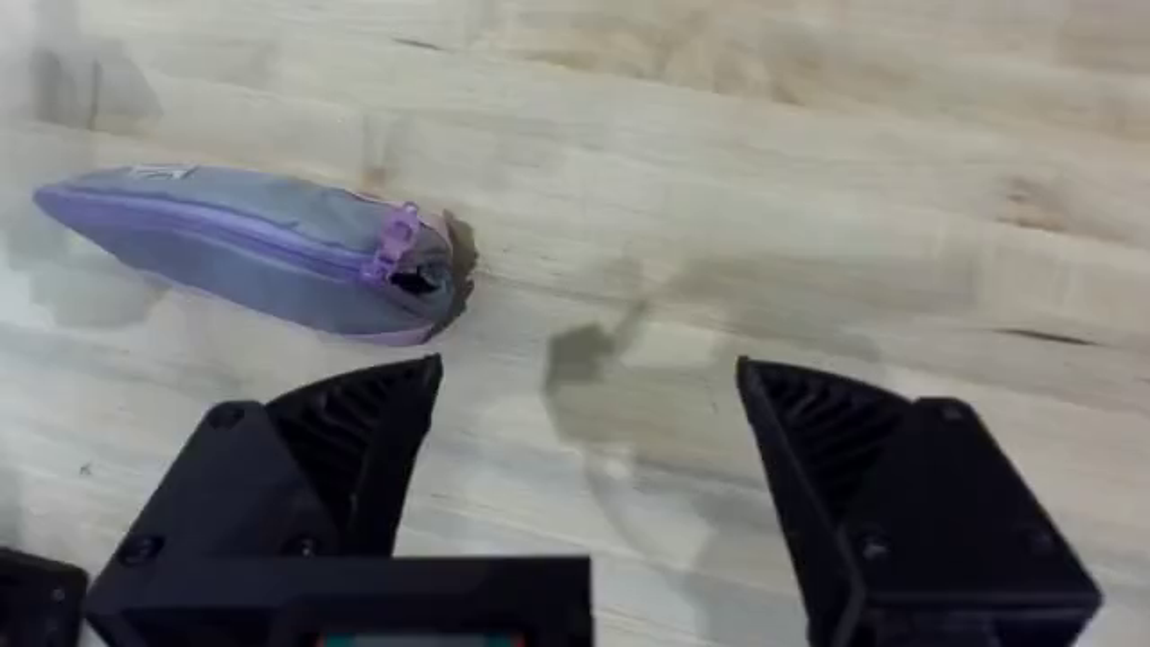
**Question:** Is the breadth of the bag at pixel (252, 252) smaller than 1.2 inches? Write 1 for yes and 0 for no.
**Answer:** 0

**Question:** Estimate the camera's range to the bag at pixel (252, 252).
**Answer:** About 328 millimetres

